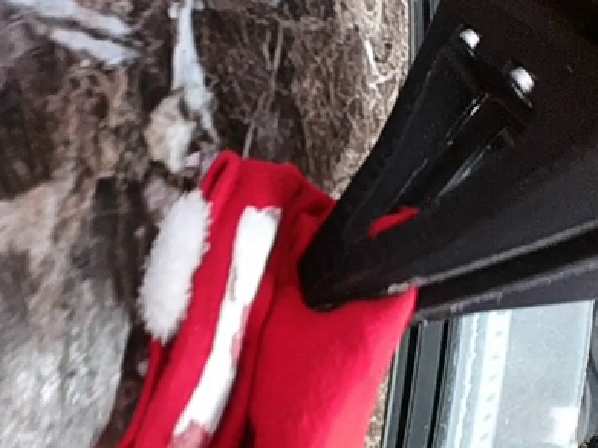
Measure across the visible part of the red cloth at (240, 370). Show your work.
Real size ≈ 4.2 cm
Edge pixels: (168, 345), (369, 416)
Apparent size = √((369 − 168)² + (416 − 345)²) = 213 px
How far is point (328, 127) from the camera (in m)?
0.137
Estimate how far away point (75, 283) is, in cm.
8.7
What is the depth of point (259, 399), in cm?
9.9
